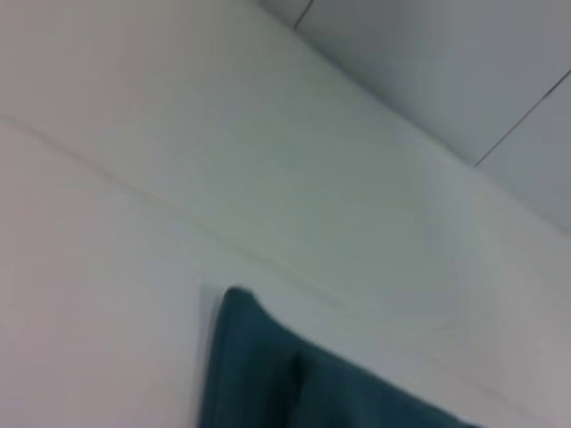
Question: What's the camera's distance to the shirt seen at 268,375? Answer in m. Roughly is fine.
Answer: 0.26 meters

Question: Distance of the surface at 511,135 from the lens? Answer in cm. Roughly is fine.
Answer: 90 centimeters

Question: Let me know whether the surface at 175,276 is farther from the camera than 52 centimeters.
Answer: no

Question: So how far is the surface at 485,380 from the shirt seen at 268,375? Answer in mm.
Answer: 214 millimeters

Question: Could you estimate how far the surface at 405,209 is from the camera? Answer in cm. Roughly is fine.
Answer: 57 centimeters

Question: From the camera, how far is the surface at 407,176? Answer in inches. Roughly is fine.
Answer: 26 inches

